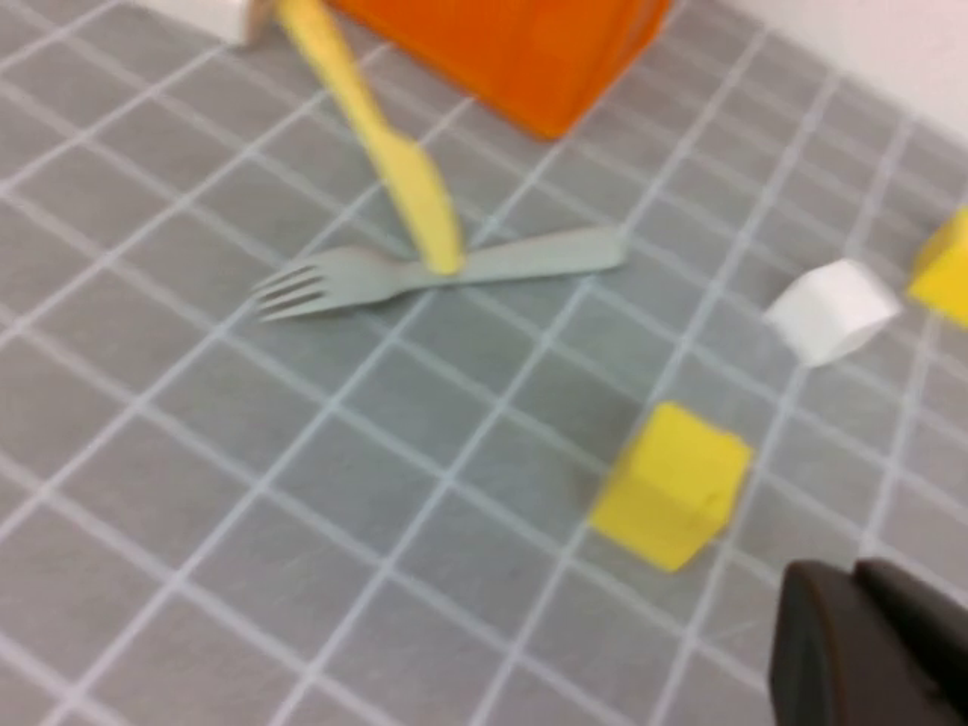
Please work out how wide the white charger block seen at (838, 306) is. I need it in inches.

Roughly 1.8 inches.

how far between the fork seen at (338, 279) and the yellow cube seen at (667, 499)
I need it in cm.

Approximately 13.8 centimetres.

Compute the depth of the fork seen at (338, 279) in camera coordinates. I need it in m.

The depth is 0.327 metres.

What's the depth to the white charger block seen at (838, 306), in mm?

It's roughly 373 millimetres from the lens.

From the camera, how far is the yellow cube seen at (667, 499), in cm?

It's about 29.0 centimetres away.

